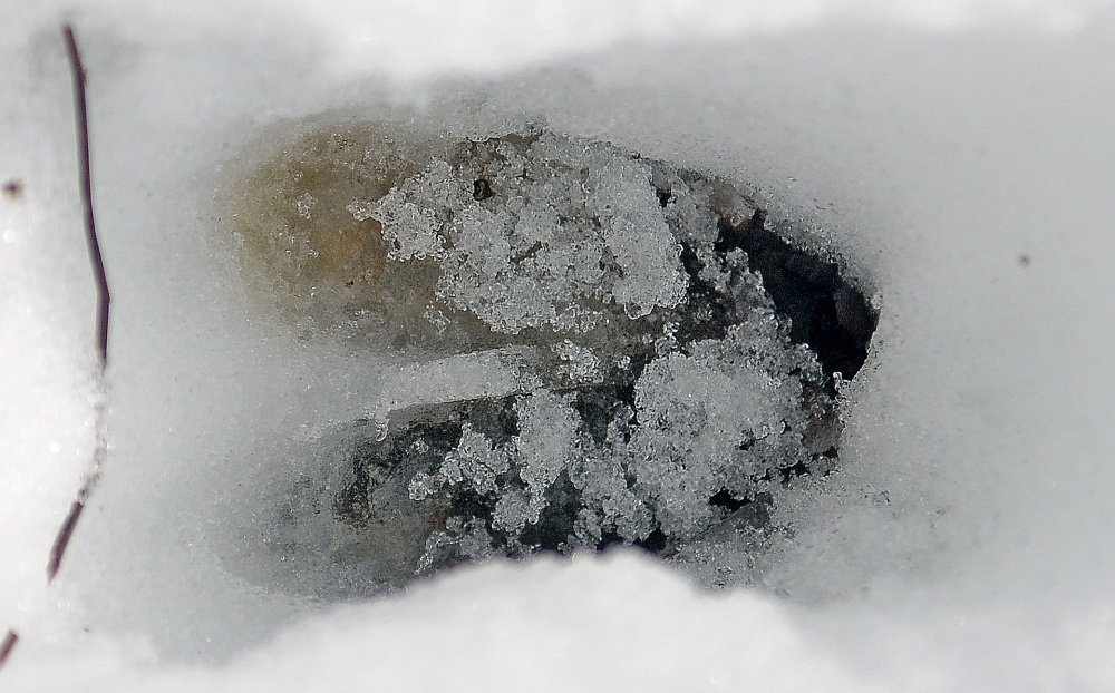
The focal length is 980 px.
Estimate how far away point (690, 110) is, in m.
0.105
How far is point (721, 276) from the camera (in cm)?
12.4
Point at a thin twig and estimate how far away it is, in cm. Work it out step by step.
Location: (100, 296)
Edge pixels: (51, 577), (69, 29)
Apparent span = √((69 − 51)² + (577 − 29)²) = 548 px
True span ≈ 5.9 cm
Distance = focal length × true span / apparent span = 980 × 5.9 / 548 = 10.6 cm
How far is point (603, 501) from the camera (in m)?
0.125
